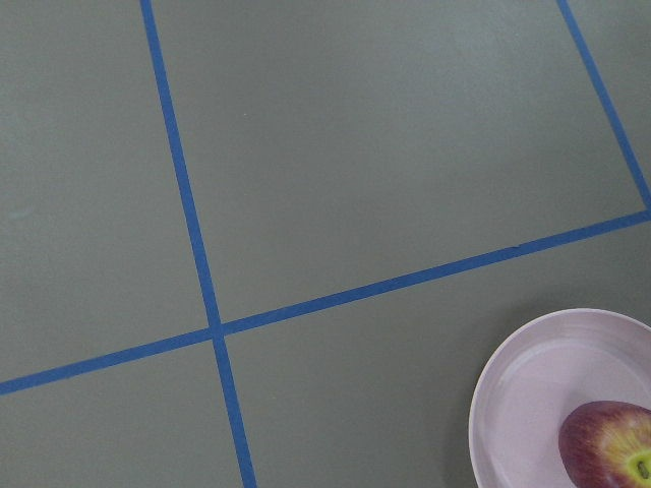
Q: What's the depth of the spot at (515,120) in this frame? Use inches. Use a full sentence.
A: From the viewpoint of this photo, the spot at (515,120) is 17.5 inches away.
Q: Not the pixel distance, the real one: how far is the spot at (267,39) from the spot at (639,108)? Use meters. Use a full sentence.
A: In the real scene, the spot at (267,39) and the spot at (639,108) are separated by 0.364 meters, point to point.
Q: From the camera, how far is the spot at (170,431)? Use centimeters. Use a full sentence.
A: The spot at (170,431) appears at a camera distance of 37.8 centimeters.
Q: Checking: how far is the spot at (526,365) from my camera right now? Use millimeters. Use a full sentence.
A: In this image, the depth of the spot at (526,365) is roughly 390 millimeters.
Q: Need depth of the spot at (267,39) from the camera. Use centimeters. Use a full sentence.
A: From the lens, the spot at (267,39) is about 45.7 centimeters away.
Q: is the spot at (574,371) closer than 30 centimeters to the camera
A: Nope
